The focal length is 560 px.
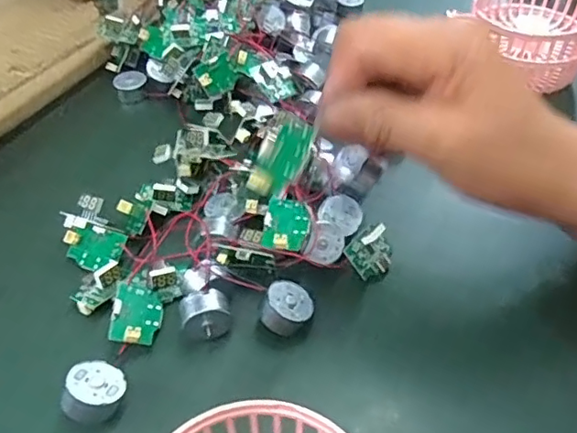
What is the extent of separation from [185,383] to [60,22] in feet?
1.077

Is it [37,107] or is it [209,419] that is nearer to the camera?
[209,419]

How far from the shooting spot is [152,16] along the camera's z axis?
46.3 centimetres

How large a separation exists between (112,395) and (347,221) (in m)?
0.148

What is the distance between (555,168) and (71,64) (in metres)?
0.344

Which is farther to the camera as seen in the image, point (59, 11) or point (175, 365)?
point (59, 11)

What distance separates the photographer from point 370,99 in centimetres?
22.8

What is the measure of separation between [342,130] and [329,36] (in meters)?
0.209

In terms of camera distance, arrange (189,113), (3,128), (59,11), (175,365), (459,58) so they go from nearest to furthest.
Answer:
(459,58) < (175,365) < (3,128) < (189,113) < (59,11)

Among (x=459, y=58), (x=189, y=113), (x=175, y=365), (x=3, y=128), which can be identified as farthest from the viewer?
(x=189, y=113)

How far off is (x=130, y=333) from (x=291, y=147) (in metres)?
0.119

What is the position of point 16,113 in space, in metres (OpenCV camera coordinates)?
(-0.180, -0.068, 0.382)

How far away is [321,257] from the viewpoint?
29.8 centimetres

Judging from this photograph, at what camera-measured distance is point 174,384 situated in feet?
0.871

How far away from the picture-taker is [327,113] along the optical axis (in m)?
0.231

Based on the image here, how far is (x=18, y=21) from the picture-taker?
0.456 meters

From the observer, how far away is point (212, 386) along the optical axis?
269 millimetres

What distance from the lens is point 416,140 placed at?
226mm

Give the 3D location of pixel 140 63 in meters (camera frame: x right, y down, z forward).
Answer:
(-0.117, -0.121, 0.450)

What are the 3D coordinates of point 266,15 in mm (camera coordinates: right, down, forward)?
(-18, -160, 449)

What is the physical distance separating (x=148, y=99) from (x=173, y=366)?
0.226 m

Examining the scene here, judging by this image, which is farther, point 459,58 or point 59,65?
point 59,65

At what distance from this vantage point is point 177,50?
15.76 inches
